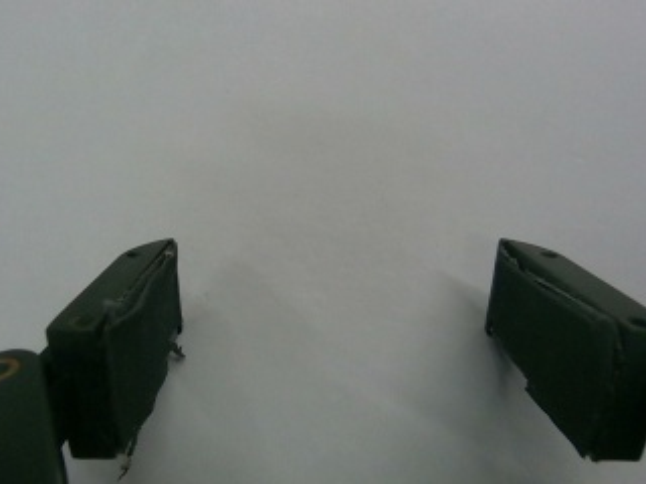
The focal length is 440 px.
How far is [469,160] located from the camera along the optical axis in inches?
5.25

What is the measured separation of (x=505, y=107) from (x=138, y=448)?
5.60 inches

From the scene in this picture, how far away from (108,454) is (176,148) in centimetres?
9.2

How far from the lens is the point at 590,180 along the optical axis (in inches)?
5.18

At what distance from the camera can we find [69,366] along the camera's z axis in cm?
5.8

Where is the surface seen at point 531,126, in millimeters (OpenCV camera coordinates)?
(66, -37, 142)

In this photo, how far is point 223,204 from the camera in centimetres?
12.1

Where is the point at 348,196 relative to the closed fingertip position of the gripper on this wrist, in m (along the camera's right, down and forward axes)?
(0.005, -0.019, 0.012)

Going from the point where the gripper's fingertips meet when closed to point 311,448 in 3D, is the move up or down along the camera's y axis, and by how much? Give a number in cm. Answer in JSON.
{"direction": "down", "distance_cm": 3.7}

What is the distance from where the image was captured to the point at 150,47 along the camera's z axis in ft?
0.500

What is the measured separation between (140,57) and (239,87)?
0.039m

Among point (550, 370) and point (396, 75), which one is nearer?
point (550, 370)

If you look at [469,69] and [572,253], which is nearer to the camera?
[572,253]

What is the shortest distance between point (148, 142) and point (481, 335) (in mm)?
108

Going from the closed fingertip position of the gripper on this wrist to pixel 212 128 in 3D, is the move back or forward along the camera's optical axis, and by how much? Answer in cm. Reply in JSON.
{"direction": "forward", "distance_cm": 2.2}

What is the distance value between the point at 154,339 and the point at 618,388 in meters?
0.070

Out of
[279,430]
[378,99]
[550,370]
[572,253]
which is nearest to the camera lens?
[550,370]

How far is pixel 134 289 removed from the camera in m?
0.068

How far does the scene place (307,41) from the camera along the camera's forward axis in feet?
0.514

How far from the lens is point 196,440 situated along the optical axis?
9.2 centimetres

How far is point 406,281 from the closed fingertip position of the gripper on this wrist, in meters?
0.019

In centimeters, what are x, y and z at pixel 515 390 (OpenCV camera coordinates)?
(4.3, 3.4, 10.2)

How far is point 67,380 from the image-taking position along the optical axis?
59mm

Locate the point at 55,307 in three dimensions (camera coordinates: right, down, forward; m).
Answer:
(-0.066, 0.016, 0.104)

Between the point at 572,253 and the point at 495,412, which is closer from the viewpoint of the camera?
the point at 495,412

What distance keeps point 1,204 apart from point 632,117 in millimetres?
196

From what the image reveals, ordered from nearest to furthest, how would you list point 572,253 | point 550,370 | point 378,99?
point 550,370 → point 572,253 → point 378,99
